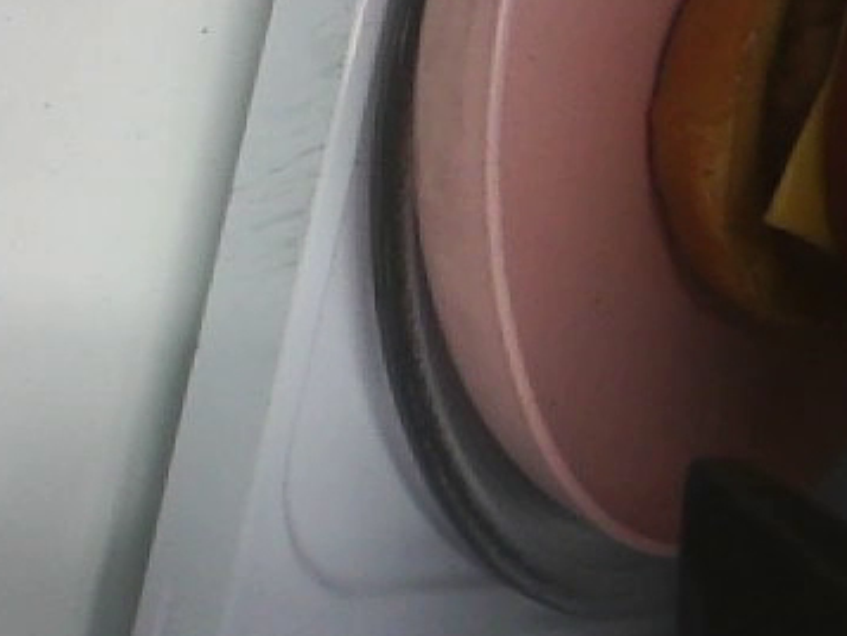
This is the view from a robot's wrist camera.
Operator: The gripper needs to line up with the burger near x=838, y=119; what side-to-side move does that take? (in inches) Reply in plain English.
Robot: In the left-right direction, the burger near x=838, y=119 is displaced from the claw by 4.5in right.
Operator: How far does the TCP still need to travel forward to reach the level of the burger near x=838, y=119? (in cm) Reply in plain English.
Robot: Depth-wise, along the approach, the burger near x=838, y=119 lies in front of the fingers by 12.4cm.
